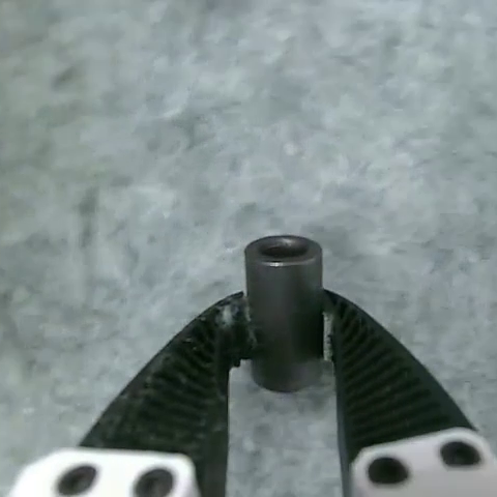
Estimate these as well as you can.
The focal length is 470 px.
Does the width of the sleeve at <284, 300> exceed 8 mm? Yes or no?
Yes
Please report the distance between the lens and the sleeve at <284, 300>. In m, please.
Close to 0.11 m.
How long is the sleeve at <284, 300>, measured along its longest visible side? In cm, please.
Looks like 4 cm.
